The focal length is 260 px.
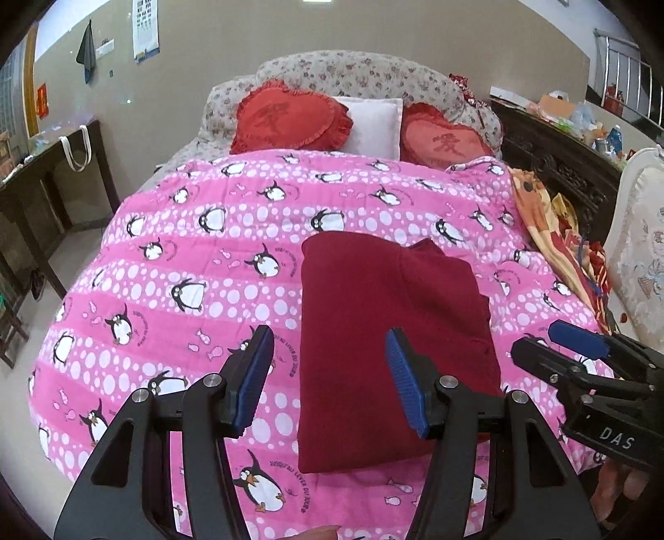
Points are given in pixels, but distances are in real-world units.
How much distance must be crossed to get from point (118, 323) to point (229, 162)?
1.255 ft

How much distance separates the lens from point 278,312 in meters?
0.30

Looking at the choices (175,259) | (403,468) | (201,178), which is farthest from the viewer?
(201,178)

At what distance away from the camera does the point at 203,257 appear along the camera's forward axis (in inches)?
13.76

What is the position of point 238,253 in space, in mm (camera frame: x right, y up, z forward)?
(-135, 29, 363)

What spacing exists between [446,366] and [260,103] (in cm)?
94.4

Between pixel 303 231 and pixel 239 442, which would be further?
pixel 303 231

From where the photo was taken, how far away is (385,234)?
36.9cm

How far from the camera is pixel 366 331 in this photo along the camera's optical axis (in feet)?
0.72

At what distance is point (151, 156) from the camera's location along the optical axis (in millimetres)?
1200

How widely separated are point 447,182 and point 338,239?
1.101 ft

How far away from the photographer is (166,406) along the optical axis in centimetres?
6.2

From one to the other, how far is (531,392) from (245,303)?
0.39 m

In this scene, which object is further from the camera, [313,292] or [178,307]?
[178,307]

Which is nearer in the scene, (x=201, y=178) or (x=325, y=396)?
(x=325, y=396)

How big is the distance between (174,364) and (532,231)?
26.68 inches

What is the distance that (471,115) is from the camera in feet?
2.84

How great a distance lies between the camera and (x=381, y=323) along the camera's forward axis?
0.738 feet

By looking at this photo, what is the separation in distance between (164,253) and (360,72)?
955mm

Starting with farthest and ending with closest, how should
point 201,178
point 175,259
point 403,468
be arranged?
point 201,178
point 175,259
point 403,468

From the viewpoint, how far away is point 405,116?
2.796 ft

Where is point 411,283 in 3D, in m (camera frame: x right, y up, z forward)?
(0.087, -0.011, 0.258)

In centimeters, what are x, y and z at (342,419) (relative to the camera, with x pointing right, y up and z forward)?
(1.0, -11.0, 16.9)
